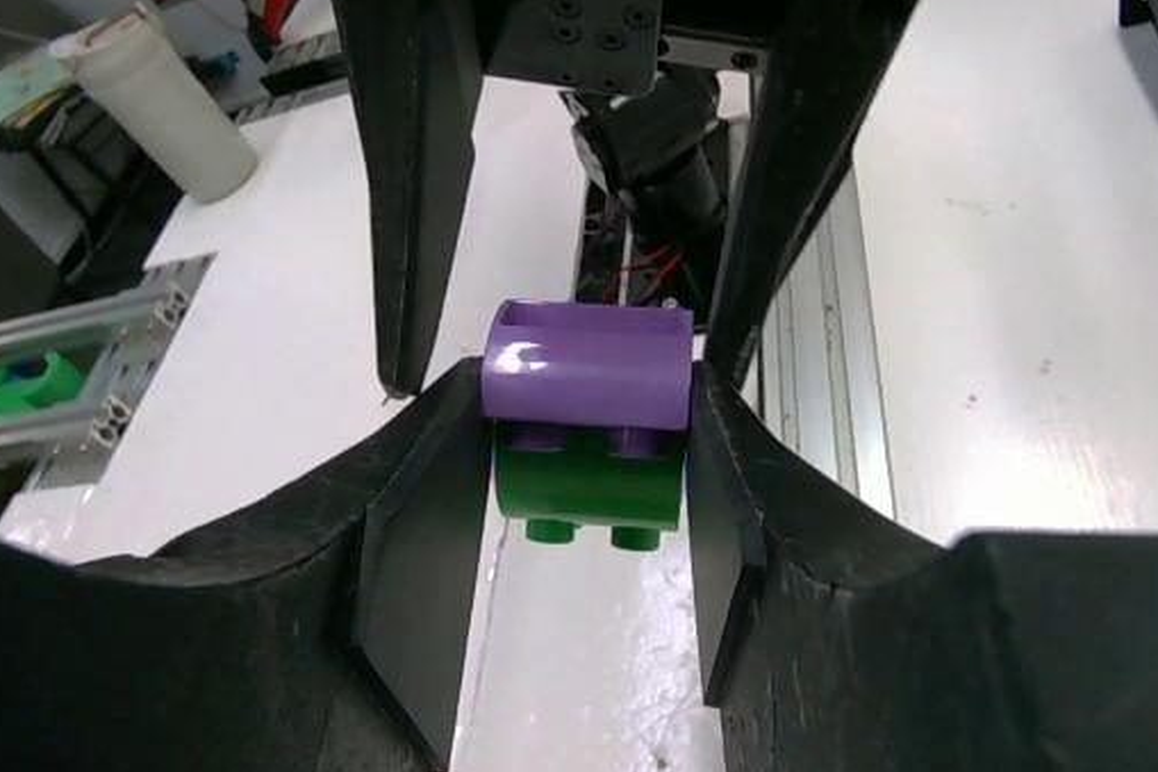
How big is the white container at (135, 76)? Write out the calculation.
Actual size ~ 18.9 cm
Edge pixels: (99, 23), (225, 196)
Apparent size = sqrt((225 - 99)**2 + (196 - 23)**2) = 214 px
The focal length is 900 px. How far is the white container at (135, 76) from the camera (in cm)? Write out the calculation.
Depth = focal length * actual size / apparent size = 900 * 18.9 / 214 = 79.5 cm
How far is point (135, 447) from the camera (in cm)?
67.3
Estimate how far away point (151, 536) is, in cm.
60.5
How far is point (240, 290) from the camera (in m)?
0.77
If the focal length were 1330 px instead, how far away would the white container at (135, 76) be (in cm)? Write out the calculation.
Depth = focal length * actual size / apparent size = 1330 * 18.9 / 214 = 117.5 cm
